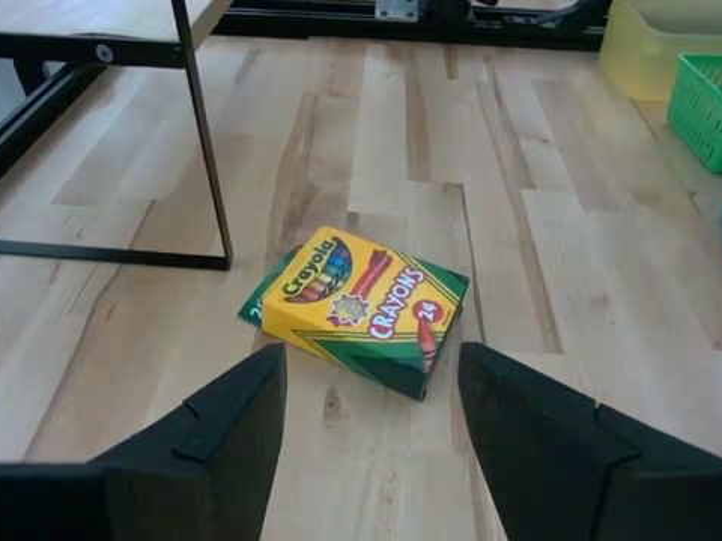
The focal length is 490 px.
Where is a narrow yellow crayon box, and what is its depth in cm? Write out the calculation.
Pixel: (361, 302)
Opposite edges: (281, 273), (443, 338)
Apparent size = sqrt((443 - 281)^2 + (338 - 273)^2) = 175 px
Physical size ≈ 9.6 cm
Distance from the camera = focal length * physical size / apparent size = 490 * 9.6 / 175 = 26.9 cm
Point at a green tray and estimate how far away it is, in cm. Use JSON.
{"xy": [719, 129], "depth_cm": 37.9}
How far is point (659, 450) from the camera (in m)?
0.061
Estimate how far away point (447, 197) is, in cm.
37.0
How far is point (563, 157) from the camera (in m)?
0.411
